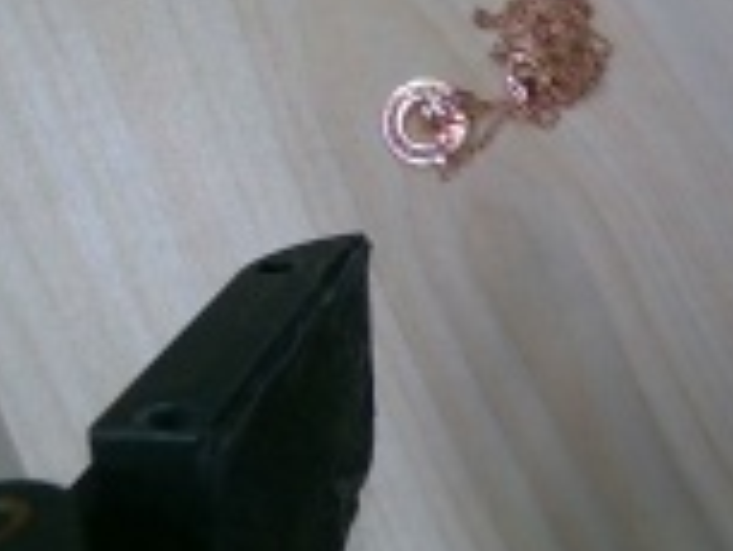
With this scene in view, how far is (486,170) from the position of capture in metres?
0.15

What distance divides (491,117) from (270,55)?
34mm

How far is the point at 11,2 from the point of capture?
170 millimetres

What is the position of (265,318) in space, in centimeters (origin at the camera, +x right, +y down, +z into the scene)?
(-0.7, 0.3, 8.5)

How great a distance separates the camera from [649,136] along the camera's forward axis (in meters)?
0.14

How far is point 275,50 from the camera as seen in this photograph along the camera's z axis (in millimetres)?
159

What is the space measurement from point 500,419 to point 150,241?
0.184 feet

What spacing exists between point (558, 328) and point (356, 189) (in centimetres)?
3.5

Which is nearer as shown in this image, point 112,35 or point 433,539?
point 433,539

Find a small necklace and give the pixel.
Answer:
(510, 69)

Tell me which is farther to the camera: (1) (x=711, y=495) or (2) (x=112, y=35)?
(2) (x=112, y=35)

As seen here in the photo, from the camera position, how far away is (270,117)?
0.516 feet

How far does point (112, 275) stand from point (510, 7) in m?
0.07

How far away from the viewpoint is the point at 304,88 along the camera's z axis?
0.16 meters

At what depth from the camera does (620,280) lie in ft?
0.46

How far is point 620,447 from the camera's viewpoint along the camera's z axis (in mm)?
138

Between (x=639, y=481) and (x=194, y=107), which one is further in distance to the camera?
(x=194, y=107)

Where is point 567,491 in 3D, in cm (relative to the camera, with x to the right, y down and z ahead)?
(2.7, 2.9, 13.9)
